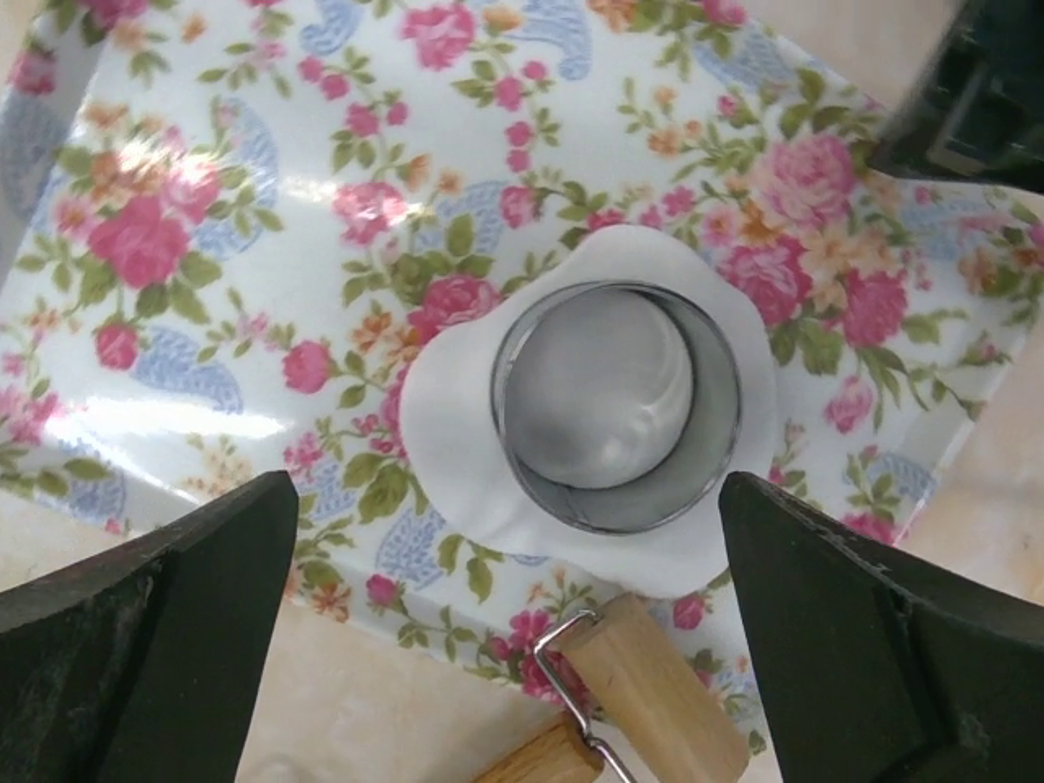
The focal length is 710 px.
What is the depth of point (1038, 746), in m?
0.060
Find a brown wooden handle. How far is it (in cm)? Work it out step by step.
Location: (640, 677)
Opposite edges: (620, 729), (693, 674)
Apparent size = √((693 − 620)² + (729 − 674)²) = 91 px
Physical size ≈ 2.9 cm
Distance from the camera = focal length × physical size ÷ apparent size = 710 × 2.9 ÷ 91 = 22.6 cm
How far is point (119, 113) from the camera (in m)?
0.192
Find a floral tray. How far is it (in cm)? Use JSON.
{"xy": [284, 178], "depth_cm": 20.1}
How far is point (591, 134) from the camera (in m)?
0.212
